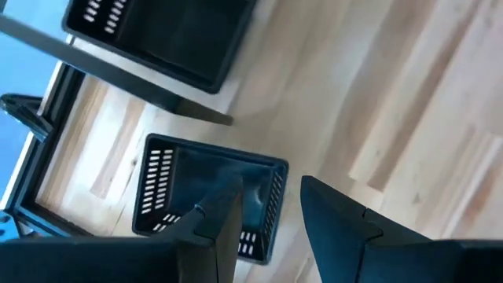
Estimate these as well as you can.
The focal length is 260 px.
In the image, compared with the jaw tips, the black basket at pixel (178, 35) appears higher.
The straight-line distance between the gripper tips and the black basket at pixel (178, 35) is 241 millimetres.
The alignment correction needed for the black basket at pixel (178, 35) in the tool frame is 94 millimetres to the left and 72 millimetres up.
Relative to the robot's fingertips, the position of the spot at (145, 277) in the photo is lower.
